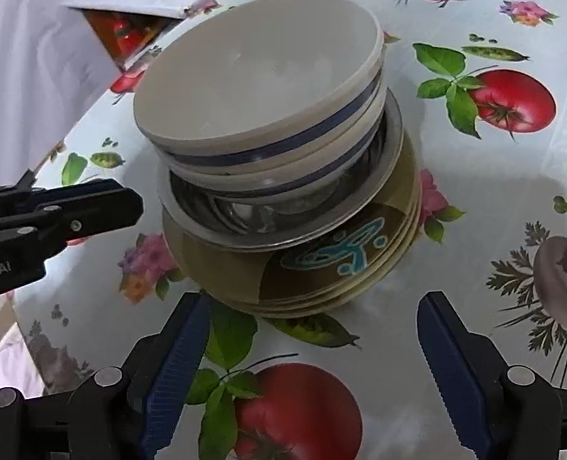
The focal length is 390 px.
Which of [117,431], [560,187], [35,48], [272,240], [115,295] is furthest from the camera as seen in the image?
[35,48]

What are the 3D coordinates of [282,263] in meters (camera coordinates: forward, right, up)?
(0.188, -0.001, -0.017)

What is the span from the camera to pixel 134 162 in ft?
1.030

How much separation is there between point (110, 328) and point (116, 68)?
110.1cm

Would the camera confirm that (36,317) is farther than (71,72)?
No

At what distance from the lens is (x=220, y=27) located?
0.587ft

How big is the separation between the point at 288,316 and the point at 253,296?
0.072 feet

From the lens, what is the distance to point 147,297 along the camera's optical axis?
240 mm

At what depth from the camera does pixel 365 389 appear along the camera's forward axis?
17.5 cm

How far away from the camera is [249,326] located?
0.210 meters

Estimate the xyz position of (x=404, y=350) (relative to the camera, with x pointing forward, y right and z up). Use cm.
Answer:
(17.8, 5.8, -6.0)

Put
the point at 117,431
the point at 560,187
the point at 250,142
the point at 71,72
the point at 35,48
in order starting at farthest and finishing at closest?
the point at 71,72 > the point at 35,48 > the point at 560,187 > the point at 250,142 > the point at 117,431

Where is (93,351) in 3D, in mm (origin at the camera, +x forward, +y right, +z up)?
(232, -130, -84)

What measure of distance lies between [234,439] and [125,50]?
1.095 metres

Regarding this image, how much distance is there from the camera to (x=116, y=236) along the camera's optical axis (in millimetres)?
276

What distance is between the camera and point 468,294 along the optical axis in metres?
0.180

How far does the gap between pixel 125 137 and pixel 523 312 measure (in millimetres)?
346

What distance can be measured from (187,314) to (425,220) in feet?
0.490

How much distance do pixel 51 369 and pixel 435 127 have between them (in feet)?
1.056

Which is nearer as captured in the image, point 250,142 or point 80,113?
point 250,142

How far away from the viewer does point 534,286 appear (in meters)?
0.169

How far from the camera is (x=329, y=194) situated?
6.45 inches

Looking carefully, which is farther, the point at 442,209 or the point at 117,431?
the point at 442,209
